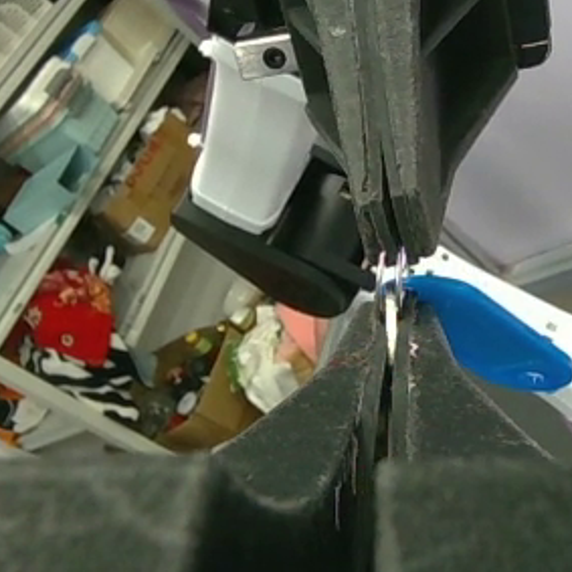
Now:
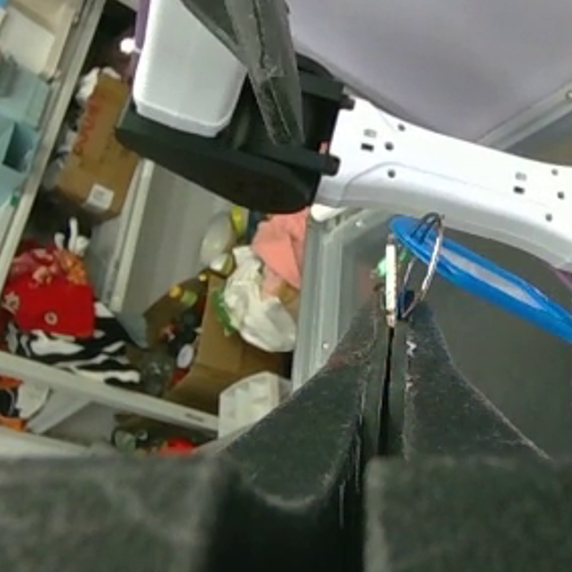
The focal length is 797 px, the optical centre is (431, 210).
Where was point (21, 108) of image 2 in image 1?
[87, 132]
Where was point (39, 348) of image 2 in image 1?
[48, 367]
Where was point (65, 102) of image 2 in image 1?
[129, 133]
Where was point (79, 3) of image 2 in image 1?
[164, 43]
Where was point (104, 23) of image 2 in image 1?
[182, 66]
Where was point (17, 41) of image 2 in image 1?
[98, 69]
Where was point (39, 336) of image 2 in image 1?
[51, 355]
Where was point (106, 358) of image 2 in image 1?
[110, 390]
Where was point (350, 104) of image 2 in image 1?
hidden
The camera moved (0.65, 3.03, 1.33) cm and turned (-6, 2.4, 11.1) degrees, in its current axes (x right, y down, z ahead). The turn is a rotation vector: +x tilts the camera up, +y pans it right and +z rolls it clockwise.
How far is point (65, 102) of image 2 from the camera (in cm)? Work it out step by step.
In image 1: (129, 133)
Lens distortion: small
Corrected for the turn = (129, 133) rotated by (6, -2.4, -11.1) degrees = (69, 111)
Parallax in y = 111 − 102 = 9 px, too small to triangulate
Estimated depth ≈ 225.6 cm
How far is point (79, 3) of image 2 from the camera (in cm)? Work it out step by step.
In image 1: (164, 43)
Lens distortion: small
Corrected for the turn = (164, 43) rotated by (6, -2.4, -11.1) degrees = (83, 12)
Parallax in y = 12 − 3 = 9 px, too small to triangulate
Estimated depth ≈ 247.9 cm
